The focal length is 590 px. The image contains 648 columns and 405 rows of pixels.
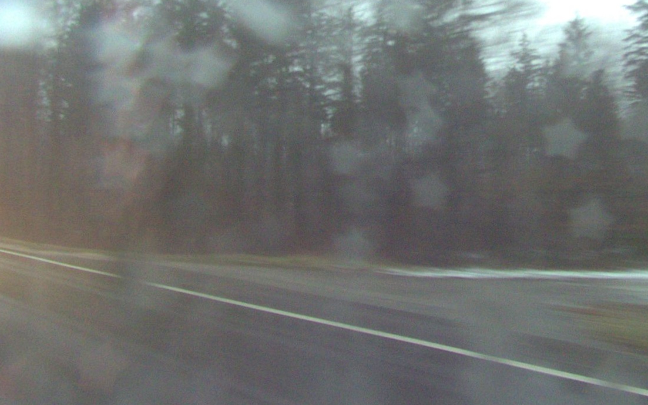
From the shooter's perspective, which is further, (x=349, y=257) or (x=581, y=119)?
(x=581, y=119)

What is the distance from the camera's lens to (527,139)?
1823cm

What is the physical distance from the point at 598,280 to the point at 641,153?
16.8 feet

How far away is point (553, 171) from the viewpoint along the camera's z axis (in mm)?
20220

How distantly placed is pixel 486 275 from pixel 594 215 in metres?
6.47

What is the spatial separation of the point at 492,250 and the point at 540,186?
12.6 ft

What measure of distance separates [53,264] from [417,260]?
8235 mm

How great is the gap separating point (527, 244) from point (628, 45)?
22.4ft

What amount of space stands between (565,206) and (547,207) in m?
0.73

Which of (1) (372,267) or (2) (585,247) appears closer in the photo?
(1) (372,267)

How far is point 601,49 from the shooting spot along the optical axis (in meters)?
16.6

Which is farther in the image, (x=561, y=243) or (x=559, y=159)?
(x=559, y=159)

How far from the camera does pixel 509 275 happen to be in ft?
45.4

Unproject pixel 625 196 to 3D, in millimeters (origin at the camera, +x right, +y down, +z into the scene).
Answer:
(10380, -195, 19113)

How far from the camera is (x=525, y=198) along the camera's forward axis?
1773cm

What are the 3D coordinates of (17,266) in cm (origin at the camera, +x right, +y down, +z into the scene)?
(-579, 118, 1208)

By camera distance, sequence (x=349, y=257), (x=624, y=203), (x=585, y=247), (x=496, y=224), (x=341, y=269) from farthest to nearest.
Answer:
(x=624, y=203)
(x=585, y=247)
(x=496, y=224)
(x=349, y=257)
(x=341, y=269)

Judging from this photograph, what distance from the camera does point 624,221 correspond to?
70.3 feet

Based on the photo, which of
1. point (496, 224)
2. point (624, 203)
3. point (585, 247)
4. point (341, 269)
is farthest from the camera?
point (624, 203)

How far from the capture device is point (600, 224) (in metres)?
17.3

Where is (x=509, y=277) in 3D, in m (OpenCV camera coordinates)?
(4.51, 1.76, 13.82)

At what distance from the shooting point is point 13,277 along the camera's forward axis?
34.6 feet

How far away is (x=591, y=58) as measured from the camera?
17.0 metres
